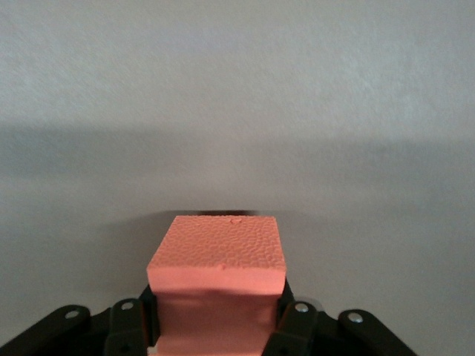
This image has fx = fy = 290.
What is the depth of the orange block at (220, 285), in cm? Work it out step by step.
Real size ≈ 5.6 cm
Opposite edges: (151, 285), (283, 285)
Apparent size = 283 − 151 = 132 px
Distance = focal length × real size / apparent size = 290 × 5.6 / 132 = 12.3 cm
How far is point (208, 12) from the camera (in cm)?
16.7
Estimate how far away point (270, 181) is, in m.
0.19
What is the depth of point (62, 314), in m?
0.10
